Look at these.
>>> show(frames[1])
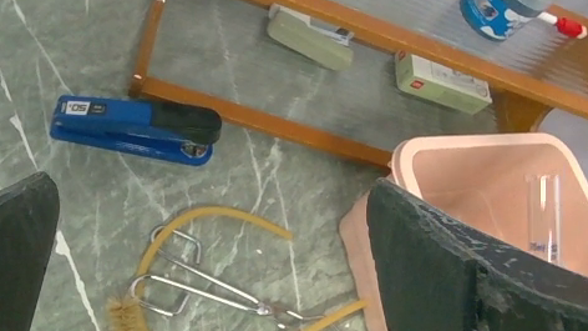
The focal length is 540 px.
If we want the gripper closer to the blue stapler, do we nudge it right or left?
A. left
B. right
A. left
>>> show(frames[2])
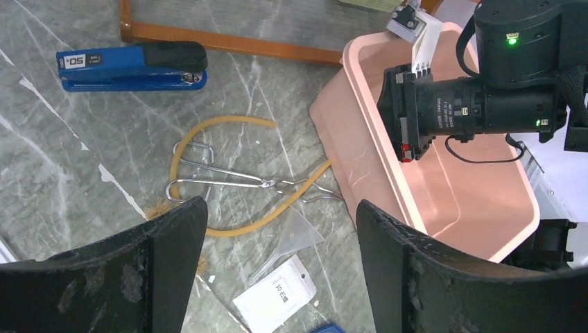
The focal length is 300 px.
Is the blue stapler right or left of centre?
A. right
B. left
B. left
